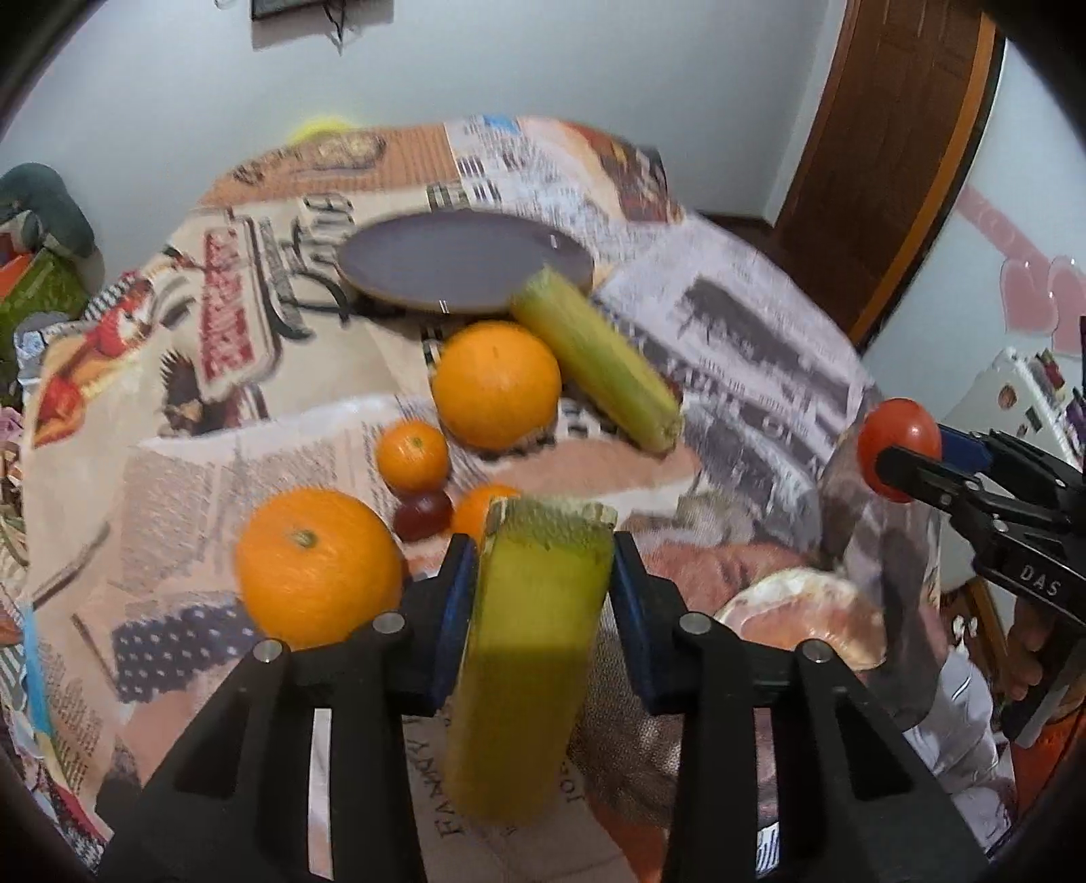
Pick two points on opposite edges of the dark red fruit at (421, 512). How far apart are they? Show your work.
True size ≈ 1.9 cm
Edges: (418, 495), (427, 538)
Size in pixels = √((427 - 418)² + (538 - 495)²) = 44 px
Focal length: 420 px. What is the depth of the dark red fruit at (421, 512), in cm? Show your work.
Depth = focal length × true size / size in pixels = 420 × 1.9 / 44 = 18.1 cm
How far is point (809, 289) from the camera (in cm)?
157.9
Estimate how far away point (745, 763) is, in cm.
3.9
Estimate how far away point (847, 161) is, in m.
1.206
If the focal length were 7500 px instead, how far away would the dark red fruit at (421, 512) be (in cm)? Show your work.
Depth = focal length × true size / size in pixels = 7500 × 1.9 / 44 = 323.9 cm
